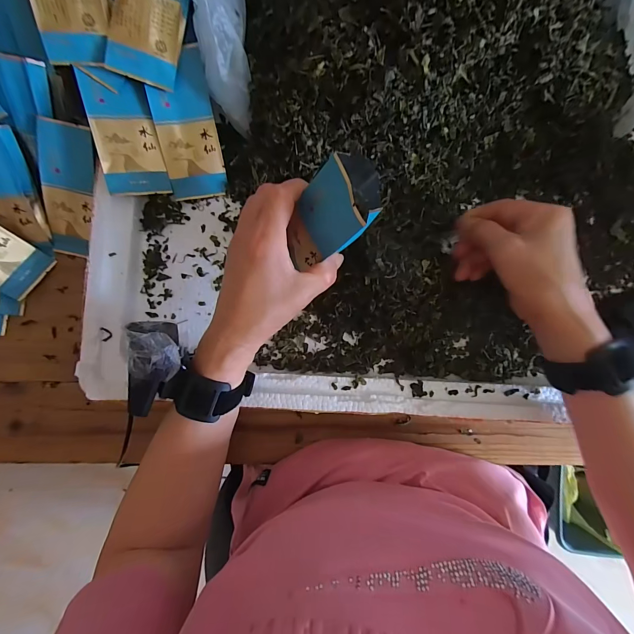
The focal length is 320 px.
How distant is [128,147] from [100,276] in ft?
0.407

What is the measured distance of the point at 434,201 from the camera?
1.040ft

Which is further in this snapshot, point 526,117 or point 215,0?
point 526,117

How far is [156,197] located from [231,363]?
0.211 metres

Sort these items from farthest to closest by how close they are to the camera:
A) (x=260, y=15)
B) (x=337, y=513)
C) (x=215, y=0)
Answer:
(x=260, y=15), (x=215, y=0), (x=337, y=513)

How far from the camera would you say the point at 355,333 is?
32.3 cm

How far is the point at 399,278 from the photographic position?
0.921 ft

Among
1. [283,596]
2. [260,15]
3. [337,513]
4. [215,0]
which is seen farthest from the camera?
[260,15]

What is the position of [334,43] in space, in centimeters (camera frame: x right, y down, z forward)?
(1.3, -20.3, 23.8)

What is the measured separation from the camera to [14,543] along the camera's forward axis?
1079mm

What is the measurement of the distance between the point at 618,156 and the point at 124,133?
1.568 feet

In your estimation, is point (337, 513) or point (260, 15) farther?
point (260, 15)

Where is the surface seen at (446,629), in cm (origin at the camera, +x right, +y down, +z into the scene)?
(6.4, 15.5, 15.9)

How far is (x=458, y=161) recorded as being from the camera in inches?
11.92

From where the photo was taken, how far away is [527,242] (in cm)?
23.8

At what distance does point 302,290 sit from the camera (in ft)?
0.818

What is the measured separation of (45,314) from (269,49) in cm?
34.4

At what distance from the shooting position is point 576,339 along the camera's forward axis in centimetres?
23.2

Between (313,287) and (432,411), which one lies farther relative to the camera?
(432,411)

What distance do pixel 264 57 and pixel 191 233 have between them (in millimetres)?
174

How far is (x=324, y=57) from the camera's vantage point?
9.63 inches

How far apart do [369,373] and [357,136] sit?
219 mm

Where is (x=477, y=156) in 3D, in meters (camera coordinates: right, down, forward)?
(0.155, -0.155, 0.309)
